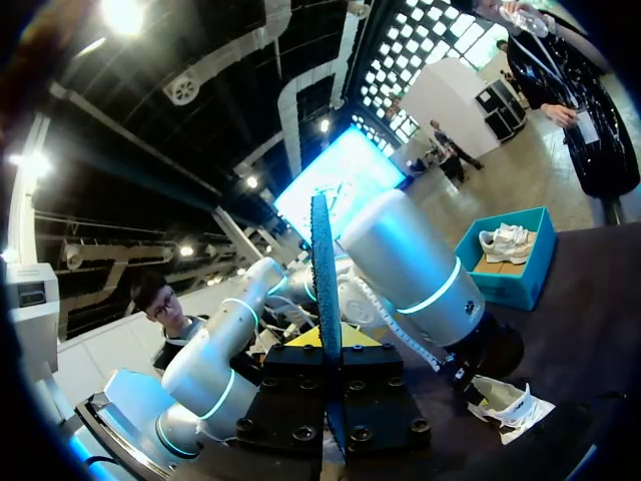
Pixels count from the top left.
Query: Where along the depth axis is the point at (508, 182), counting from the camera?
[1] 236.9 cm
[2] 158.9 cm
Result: 1
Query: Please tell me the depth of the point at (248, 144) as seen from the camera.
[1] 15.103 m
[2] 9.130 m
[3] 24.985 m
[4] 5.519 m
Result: 4
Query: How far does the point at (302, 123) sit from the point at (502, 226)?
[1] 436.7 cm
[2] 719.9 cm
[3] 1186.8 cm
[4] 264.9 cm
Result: 2
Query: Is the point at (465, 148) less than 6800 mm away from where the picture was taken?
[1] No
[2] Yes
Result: 2
